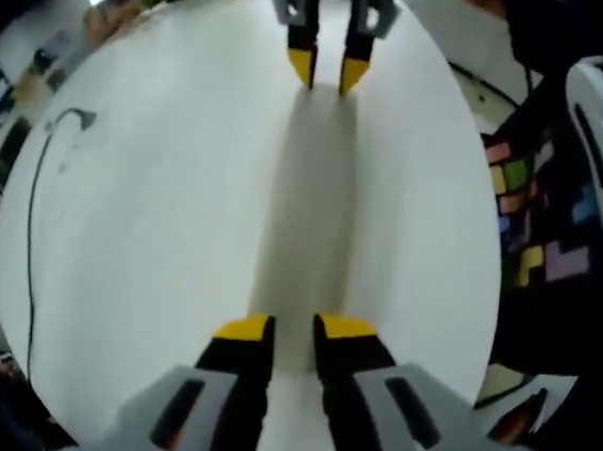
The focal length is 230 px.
whats closer to the camera the spot at pixel x=195, y=87 or the spot at pixel x=111, y=170 Answer: the spot at pixel x=111, y=170
Estimate the distance from the camera to the spot at pixel x=453, y=280. [m] Roughly is fine. Answer: around 0.16 m
Measure the spot at pixel x=453, y=280 to the spot at pixel x=335, y=170, straight line. [m] Roughly is fine. Answer: around 0.14 m
how far away is the spot at pixel x=274, y=109 from the spot at pixel x=181, y=102
[m] Roughly is fine. Answer: around 0.12 m
How much greater is the camera distance to the spot at pixel x=181, y=102 than to the spot at pixel x=335, y=170 (m)? Roughly is fine. Answer: around 0.05 m
